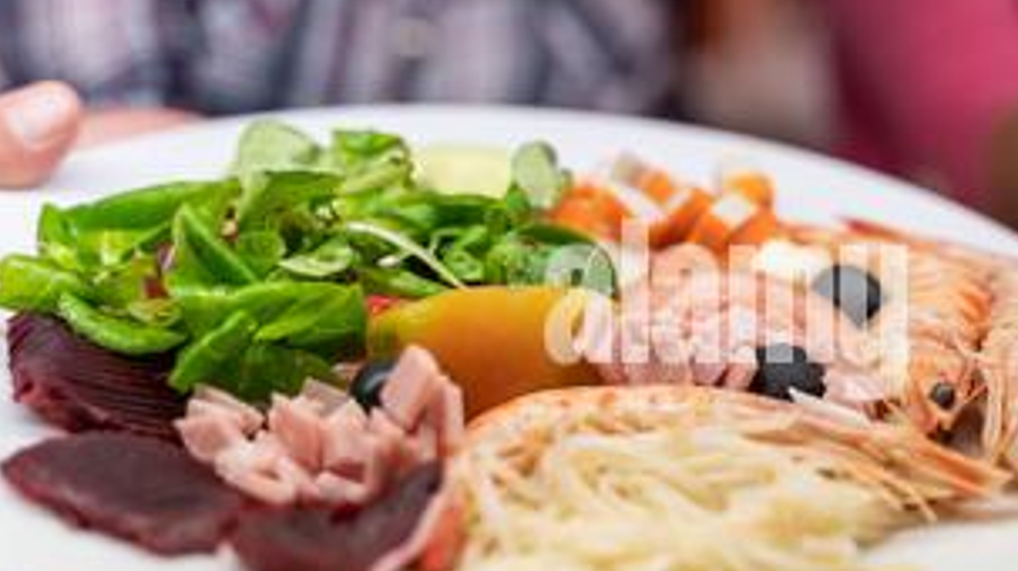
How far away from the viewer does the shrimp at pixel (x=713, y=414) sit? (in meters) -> 0.676 meters
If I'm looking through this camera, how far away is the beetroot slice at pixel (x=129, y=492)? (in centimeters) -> 64.2 centimeters
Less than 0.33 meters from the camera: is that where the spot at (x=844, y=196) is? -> nope
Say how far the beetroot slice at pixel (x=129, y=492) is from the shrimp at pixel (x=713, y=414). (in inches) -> 5.1 inches
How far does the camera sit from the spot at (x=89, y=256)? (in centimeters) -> 71.5 centimeters
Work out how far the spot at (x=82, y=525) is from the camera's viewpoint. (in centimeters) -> 63.5 centimeters
